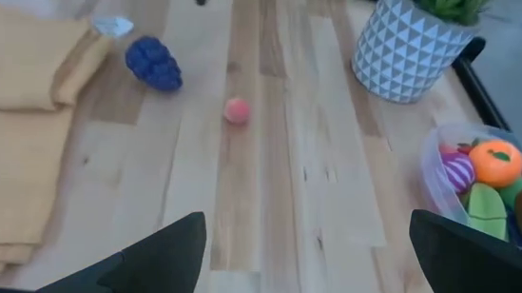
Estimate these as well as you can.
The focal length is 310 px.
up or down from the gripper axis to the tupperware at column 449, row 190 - Down
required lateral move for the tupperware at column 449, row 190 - Right
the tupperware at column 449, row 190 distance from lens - 12 inches
